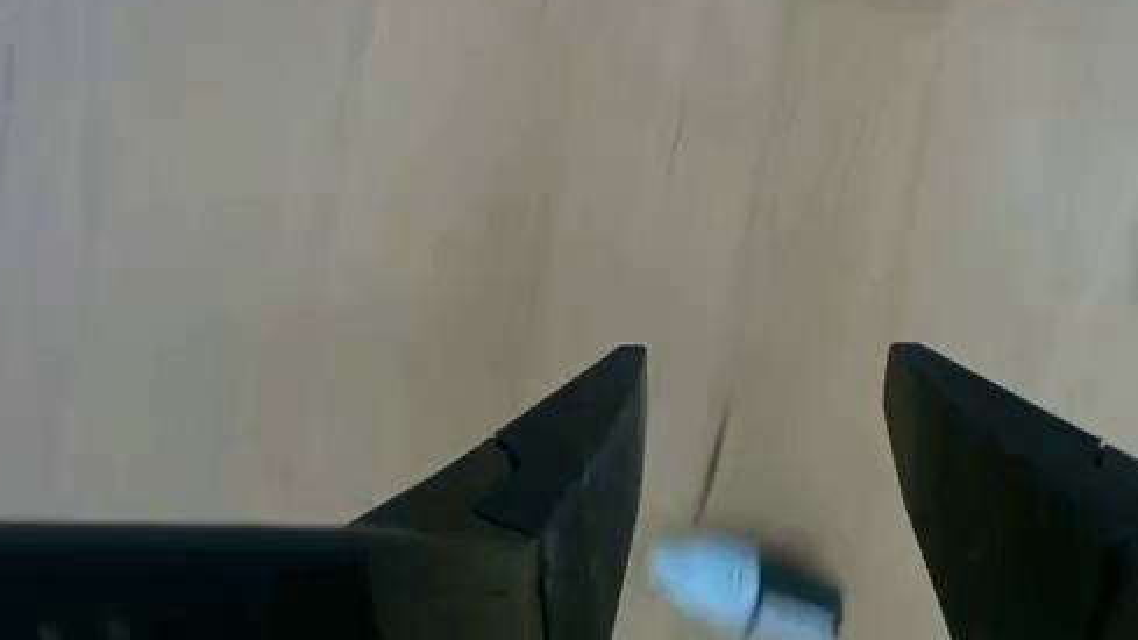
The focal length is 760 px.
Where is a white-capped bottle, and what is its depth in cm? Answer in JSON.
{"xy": [729, 585], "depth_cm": 16.7}
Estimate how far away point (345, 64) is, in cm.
16.4
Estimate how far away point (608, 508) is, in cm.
8.0
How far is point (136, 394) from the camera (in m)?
0.15
